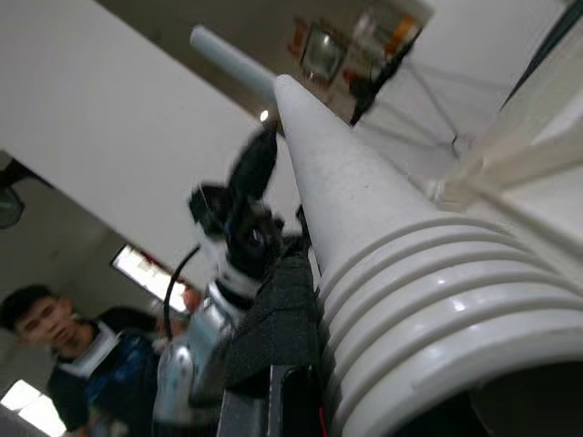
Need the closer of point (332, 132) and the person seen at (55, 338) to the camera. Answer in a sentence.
The nearer to the camera, of point (332, 132) and the person seen at (55, 338), is point (332, 132).
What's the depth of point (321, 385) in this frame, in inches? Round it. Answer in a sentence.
The depth of point (321, 385) is 3 inches.
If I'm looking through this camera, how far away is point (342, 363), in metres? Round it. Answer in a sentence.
The estimated depth of point (342, 363) from the camera is 0.07 metres.
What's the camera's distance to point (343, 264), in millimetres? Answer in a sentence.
From the lens, point (343, 264) is about 76 millimetres away.
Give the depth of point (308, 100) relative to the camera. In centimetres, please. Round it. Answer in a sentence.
Relative to the camera, point (308, 100) sits at a depth of 22 centimetres.
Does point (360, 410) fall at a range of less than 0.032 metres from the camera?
Nope
